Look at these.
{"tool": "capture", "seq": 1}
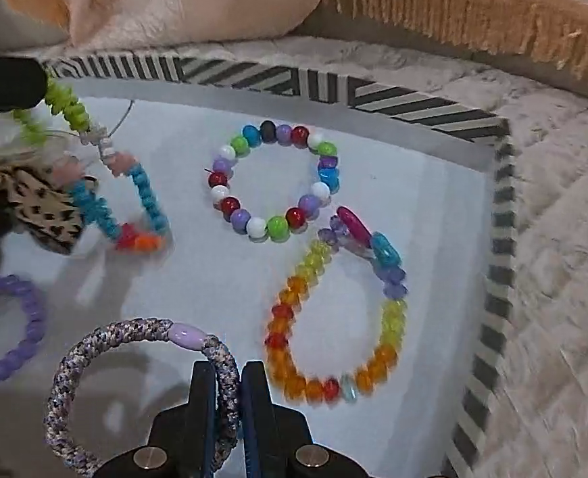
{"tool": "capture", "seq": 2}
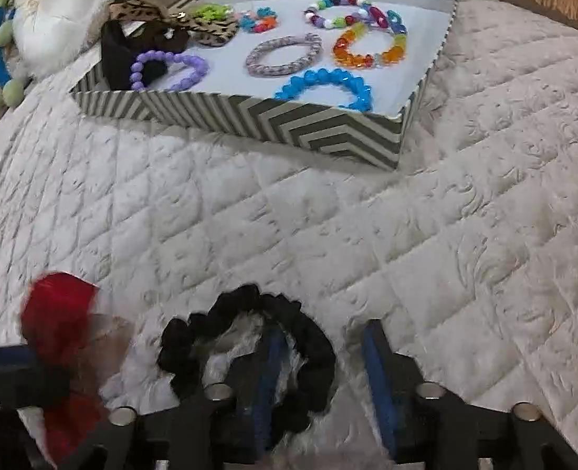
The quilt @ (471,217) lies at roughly 134 millimetres from the camera.
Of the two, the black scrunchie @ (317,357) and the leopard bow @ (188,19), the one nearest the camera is the black scrunchie.
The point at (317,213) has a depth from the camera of 154 millimetres.
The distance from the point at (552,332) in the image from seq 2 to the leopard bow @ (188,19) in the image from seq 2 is 381 millimetres.
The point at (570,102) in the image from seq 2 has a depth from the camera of 153 millimetres.
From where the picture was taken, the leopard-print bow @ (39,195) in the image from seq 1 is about 196 millimetres away.
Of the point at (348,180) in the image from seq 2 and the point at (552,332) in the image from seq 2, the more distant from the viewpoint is the point at (348,180) in the image from seq 2.
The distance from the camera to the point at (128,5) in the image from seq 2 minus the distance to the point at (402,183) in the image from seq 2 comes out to 74 millimetres.
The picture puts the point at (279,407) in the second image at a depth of 106 millimetres.
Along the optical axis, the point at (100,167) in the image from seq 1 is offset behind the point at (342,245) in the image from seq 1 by 41 millimetres.
